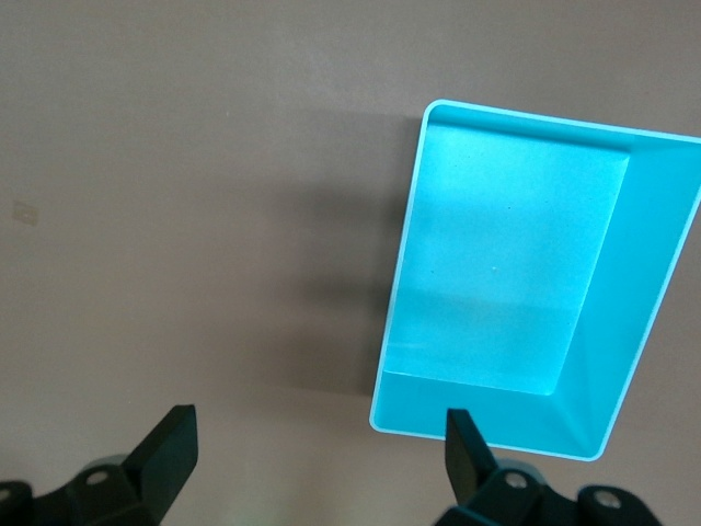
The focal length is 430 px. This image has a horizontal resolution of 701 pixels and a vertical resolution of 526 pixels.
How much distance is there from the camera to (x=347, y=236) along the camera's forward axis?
1.550 ft

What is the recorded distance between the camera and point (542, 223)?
0.457 m

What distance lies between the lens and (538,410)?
19.14 inches

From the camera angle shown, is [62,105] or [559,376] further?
[559,376]

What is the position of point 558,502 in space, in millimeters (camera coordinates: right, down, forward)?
(51, 59, 104)

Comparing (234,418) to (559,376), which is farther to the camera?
(234,418)

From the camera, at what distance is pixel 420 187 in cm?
45.3

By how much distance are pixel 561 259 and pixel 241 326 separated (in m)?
0.376

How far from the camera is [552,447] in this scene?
0.433m

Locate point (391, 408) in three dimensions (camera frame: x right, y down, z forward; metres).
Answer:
(0.041, 0.154, 0.455)

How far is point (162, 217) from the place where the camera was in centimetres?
47.6

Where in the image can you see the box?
(515, 297)

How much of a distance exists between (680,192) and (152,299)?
552 millimetres

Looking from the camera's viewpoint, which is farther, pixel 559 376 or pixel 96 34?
pixel 559 376

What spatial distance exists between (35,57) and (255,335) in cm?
37.4

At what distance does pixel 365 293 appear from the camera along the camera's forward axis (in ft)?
1.609

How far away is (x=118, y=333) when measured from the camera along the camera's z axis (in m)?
0.521

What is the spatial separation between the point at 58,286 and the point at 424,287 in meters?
0.437
